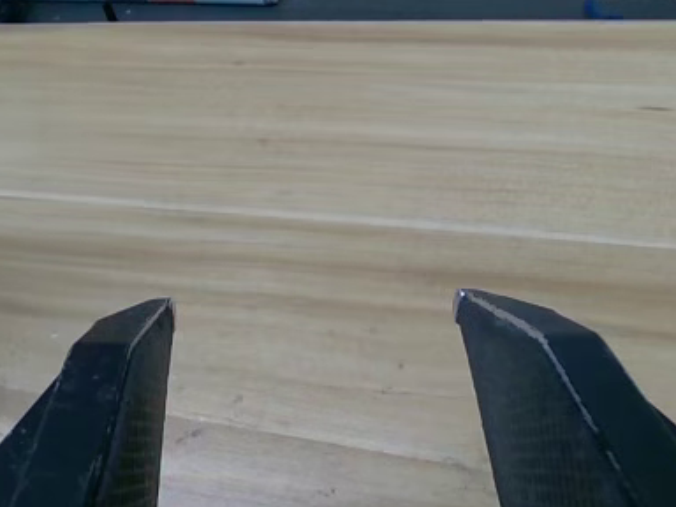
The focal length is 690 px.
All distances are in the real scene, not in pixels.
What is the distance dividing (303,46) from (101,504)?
278 mm

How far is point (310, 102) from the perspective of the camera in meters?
0.298

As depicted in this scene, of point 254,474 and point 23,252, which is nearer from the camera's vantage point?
point 254,474

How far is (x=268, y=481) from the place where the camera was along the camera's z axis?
22.4 cm

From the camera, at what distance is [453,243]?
10.18 inches

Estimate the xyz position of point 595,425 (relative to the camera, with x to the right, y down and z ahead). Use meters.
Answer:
(0.024, 0.016, 0.068)

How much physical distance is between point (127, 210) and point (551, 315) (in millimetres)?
228

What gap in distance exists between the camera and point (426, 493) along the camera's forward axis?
0.219 metres

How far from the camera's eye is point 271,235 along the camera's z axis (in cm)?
27.0

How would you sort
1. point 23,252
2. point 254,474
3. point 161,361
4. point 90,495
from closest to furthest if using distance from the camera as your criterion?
point 90,495 < point 161,361 < point 254,474 < point 23,252

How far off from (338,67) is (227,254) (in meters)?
0.100

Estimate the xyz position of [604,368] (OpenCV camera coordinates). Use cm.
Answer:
(2.8, 1.2, 7.6)

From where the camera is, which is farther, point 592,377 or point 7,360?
point 7,360

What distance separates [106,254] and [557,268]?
0.173 metres

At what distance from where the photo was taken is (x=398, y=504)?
8.57 inches

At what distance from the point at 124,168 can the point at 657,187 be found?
212 millimetres

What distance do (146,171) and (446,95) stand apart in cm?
13.1

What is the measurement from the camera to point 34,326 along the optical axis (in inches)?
10.37

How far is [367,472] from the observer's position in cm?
22.3

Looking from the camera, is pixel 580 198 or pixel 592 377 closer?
pixel 592 377

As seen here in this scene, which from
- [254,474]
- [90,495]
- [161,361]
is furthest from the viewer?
[254,474]

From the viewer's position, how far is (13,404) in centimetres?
24.8

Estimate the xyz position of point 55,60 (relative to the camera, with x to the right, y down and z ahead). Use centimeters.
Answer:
(-14.3, -9.8, 33.4)
